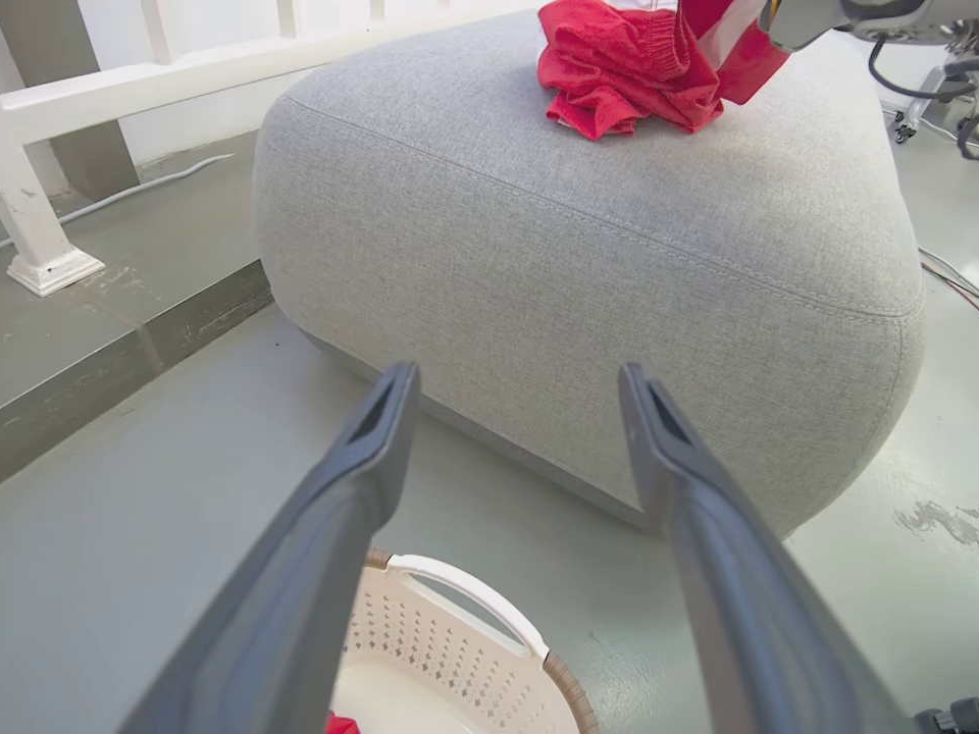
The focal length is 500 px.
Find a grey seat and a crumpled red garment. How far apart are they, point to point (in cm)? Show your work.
Grey seat: pixel (615, 234), depth: about 31.0 cm
Crumpled red garment: pixel (646, 61), depth: about 30.7 cm
Gap across the image: about 11.0 cm
Depth gap = 31.0 - 30.7 = 0.3 cm
Straight-line distance = sqrt(gap across the image^2 + depth gap^2) = sqrt(11.0^2 + 0.3^2) = 11.0 cm
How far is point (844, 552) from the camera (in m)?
0.530
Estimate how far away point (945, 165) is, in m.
1.611
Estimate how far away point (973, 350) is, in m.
0.853
